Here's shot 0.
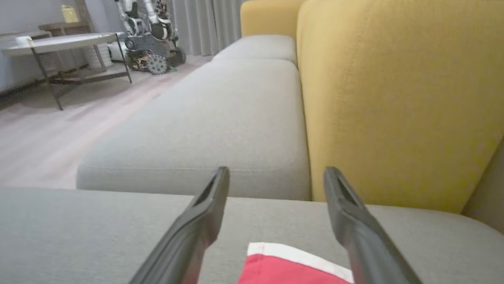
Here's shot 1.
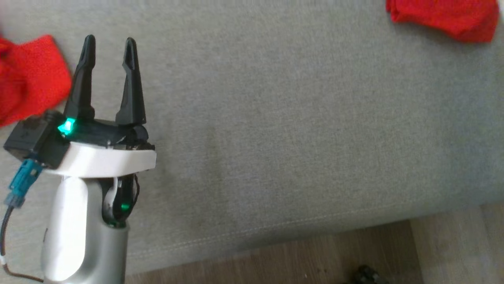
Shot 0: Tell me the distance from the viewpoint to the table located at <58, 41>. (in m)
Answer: Measured from the camera, the table located at <58, 41> is 1.932 m away.
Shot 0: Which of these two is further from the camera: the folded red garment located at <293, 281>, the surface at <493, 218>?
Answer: Of the folded red garment located at <293, 281> and the surface at <493, 218>, the more distant from the viewpoint is the surface at <493, 218>.
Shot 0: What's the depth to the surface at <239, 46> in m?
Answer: From where the picture was taken, the surface at <239, 46> is about 1.909 m away.
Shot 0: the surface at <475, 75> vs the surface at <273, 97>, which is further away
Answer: For the surface at <475, 75> versus the surface at <273, 97>, the deeper object is the surface at <273, 97>.
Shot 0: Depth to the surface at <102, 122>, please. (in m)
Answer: From where the picture was taken, the surface at <102, 122> is about 1.653 m away.
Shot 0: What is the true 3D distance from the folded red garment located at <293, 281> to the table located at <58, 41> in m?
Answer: The folded red garment located at <293, 281> and the table located at <58, 41> sit about 2.442 m from each other.
